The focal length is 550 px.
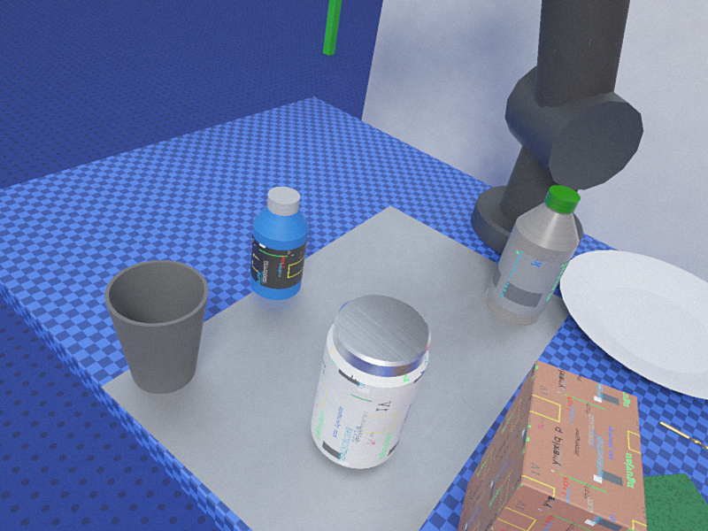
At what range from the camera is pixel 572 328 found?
60.1 cm

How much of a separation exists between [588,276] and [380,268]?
25.5 cm

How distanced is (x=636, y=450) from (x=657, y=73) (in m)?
0.67

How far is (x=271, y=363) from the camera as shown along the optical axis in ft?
1.63

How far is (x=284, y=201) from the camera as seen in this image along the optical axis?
0.51 meters

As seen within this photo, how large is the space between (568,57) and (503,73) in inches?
15.65

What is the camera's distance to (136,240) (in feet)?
1.96

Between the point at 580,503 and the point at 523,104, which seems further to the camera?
the point at 523,104

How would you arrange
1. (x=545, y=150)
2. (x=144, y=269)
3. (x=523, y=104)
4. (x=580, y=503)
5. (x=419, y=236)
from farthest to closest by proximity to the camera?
(x=419, y=236) → (x=523, y=104) → (x=545, y=150) → (x=144, y=269) → (x=580, y=503)

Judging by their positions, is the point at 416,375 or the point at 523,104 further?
the point at 523,104

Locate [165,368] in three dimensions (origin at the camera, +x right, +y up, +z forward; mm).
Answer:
(-147, -80, 427)

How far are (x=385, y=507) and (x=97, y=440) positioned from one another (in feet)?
2.89

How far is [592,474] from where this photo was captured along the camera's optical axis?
282mm

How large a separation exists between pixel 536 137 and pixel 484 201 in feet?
0.42

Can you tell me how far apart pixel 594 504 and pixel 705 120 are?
704 millimetres

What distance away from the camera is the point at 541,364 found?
338mm

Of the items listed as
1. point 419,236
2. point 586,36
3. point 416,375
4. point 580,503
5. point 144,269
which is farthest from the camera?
point 419,236

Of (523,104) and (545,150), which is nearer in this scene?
(545,150)

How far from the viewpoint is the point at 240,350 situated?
19.75 inches

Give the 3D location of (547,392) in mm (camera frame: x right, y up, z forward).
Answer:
(113, -74, 320)

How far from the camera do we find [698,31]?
2.408ft

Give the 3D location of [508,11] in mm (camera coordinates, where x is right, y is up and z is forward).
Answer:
(248, 408, 879)

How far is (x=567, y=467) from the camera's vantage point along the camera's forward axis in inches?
11.13
